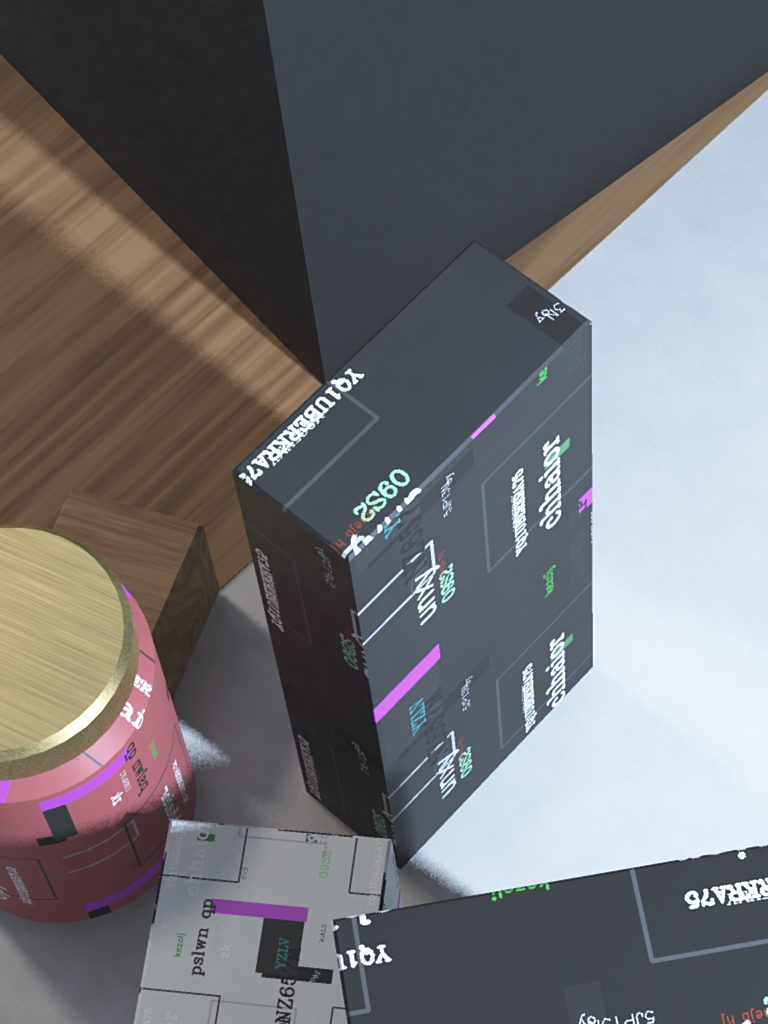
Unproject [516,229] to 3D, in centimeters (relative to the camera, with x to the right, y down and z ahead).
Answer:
(4.1, -8.8, 83.7)

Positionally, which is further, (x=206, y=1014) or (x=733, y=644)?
(x=733, y=644)

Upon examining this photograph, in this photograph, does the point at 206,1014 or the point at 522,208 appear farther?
the point at 522,208

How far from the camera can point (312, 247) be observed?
2.511ft

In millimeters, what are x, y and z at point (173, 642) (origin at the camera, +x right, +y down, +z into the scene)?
(-60, 37, 762)

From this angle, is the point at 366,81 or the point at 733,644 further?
the point at 733,644

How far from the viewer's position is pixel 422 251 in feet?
2.651

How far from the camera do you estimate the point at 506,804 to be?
75.5 centimetres

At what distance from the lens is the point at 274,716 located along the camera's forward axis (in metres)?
0.774

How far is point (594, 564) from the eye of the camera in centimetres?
79.1

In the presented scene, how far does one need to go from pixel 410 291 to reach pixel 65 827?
0.715ft

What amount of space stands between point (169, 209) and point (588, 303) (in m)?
0.135

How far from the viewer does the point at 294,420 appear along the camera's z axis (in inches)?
24.03

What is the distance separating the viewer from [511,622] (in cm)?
69.8

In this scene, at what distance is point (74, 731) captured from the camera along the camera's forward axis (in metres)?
0.656

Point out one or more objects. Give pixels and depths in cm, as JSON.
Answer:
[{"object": "box", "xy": [430, 547], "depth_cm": 62.4}]

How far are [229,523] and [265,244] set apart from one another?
0.277ft

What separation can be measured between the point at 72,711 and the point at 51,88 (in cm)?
28.9
